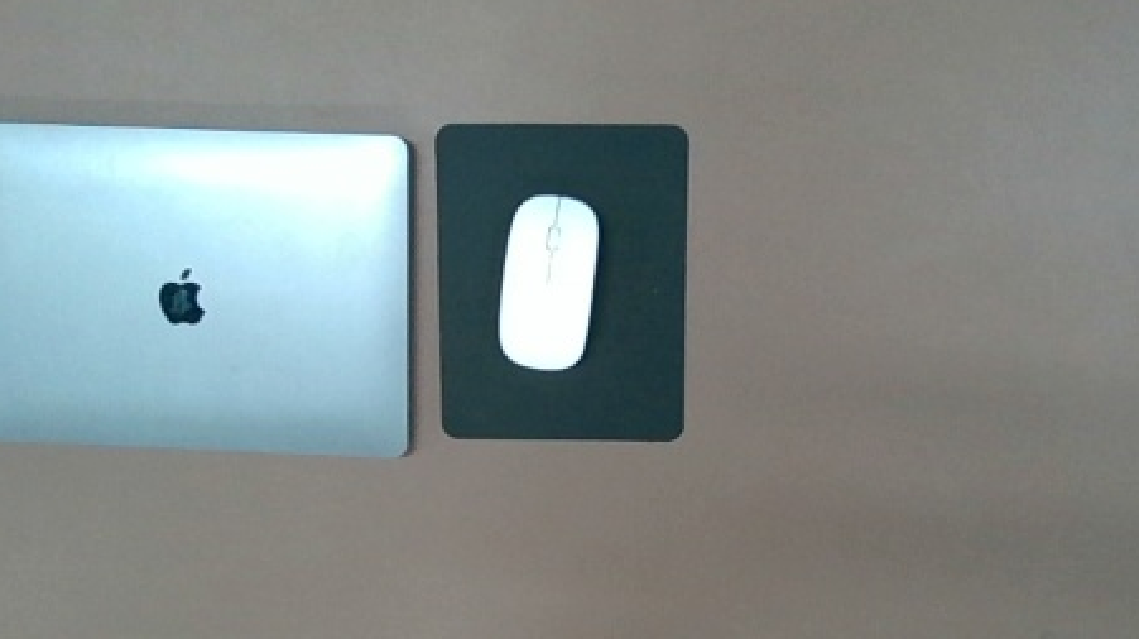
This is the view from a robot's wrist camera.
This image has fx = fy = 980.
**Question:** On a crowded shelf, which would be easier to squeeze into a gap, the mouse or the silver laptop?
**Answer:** the mouse

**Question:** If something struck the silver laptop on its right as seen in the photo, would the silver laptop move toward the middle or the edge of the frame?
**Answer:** the edge

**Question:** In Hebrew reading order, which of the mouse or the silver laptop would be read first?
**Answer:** the mouse

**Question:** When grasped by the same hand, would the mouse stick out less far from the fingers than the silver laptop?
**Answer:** yes

